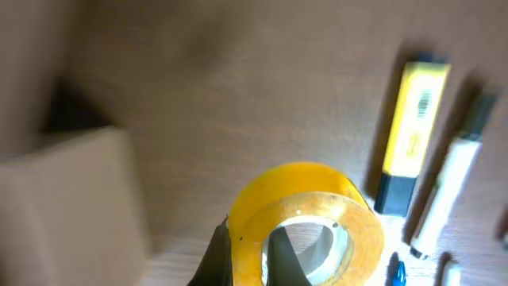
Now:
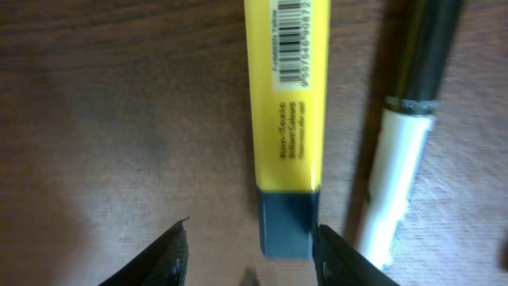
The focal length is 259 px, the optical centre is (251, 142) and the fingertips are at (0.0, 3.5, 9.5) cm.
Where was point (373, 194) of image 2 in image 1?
[441, 184]
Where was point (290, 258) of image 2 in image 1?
[394, 214]
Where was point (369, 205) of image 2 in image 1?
[437, 191]
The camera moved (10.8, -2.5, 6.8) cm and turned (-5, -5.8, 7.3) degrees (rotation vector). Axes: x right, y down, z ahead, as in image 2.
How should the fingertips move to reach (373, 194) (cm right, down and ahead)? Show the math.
Same point in image 1: (441, 184)
Lens distortion: small
With the camera's turn undone = (441, 184) rotated by (5, 5.8, -7.3) degrees = (486, 136)
Disparity in x = 486 - 373 = 113 px
Pixels from centre = 486 - 251 = 235 px
Depth = (focal length * move right - pixels from centre * move ahead) / disparity = (259 * 10.8 - 235 * 6.8) / 113 = (2797.2 - 1598) / 113 = 1199.2 / 113 = 10.6 cm
Right of the camera = (x - centre x) * depth / focal length = (373 - 251) * 10.6 / 259 = 5.0 cm
Down from the camera = (y - centre y) * depth / focal length = (194 - 142) * 10.6 / 259 = 2.1 cm
Offset = (right, down, depth) - fingertips = (5.0, 2.1, 10.6) - (0.0, 3.5, 9.5) = (5.0, -1.4, 1.1) cm
Between the fingers? no
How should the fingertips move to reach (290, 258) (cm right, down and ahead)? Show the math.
Same point in image 1: (394, 214)
Lens distortion: small
With the camera's turn undone = (394, 214) rotated by (5, 5.8, -7.3) degrees = (434, 173)
Disparity in x = 434 - 290 = 144 px
Pixels from centre = 434 - 251 = 183 px
Depth = (focal length * move right - pixels from centre * move ahead) / disparity = (259 * 10.8 - 183 * 6.8) / 144 = (2797.2 - 1244.4) / 144 = 1552.8 / 144 = 10.8 cm
Right of the camera = (x - centre x) * depth / focal length = (290 - 251) * 10.8 / 259 = 1.6 cm
Down from the camera = (y - centre y) * depth / focal length = (258 - 142) * 10.8 / 259 = 4.8 cm
Offset = (right, down, depth) - fingertips = (1.6, 4.8, 10.8) - (0.0, 3.5, 9.5) = (1.6, 1.3, 1.3) cm
Between the fingers? no
